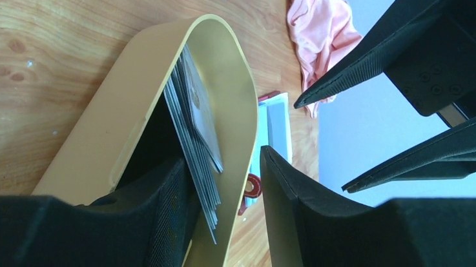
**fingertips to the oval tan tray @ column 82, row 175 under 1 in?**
No

